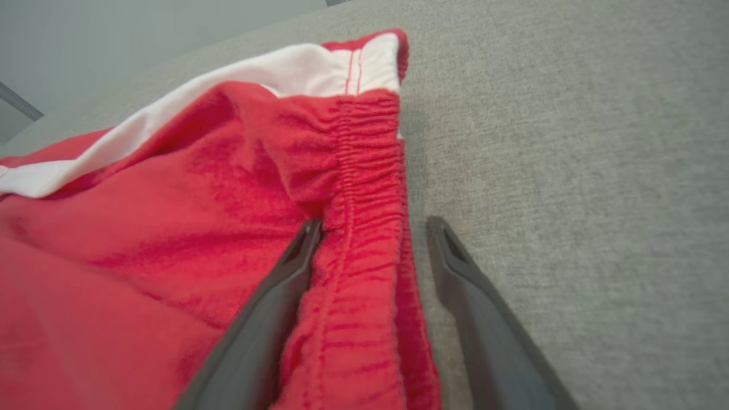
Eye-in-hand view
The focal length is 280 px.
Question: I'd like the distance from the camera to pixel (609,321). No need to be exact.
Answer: 3 inches.

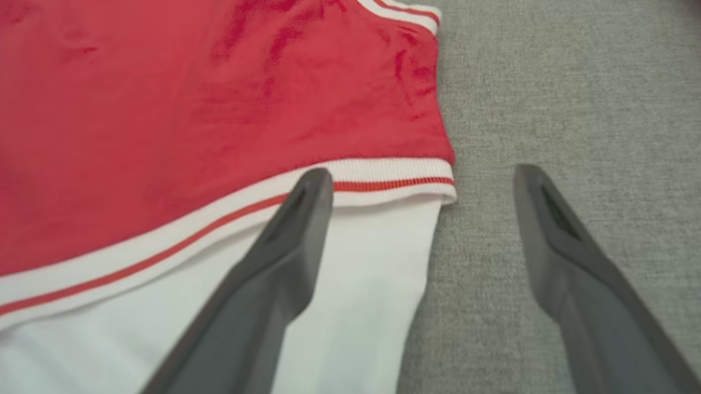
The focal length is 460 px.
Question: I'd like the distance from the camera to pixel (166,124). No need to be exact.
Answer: 7 inches.

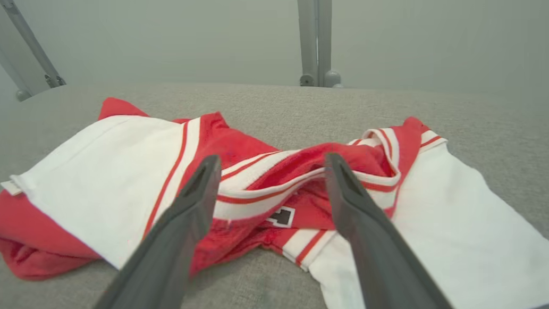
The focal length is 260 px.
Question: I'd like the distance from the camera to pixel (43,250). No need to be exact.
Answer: 7 inches.

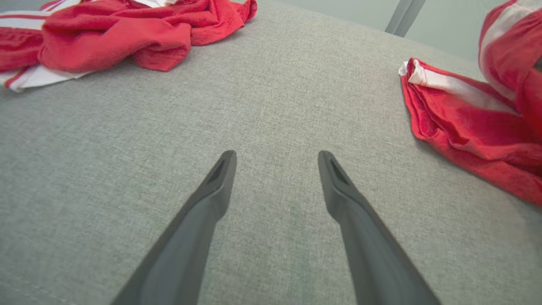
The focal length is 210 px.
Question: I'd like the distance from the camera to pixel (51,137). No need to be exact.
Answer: 6 inches.

